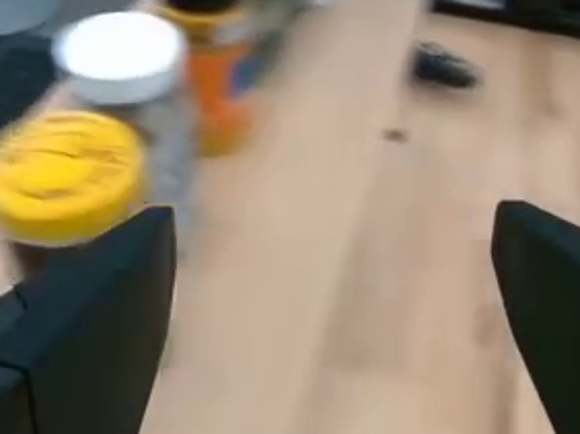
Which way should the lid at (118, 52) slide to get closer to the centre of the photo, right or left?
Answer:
right
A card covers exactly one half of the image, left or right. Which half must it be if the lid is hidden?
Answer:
left
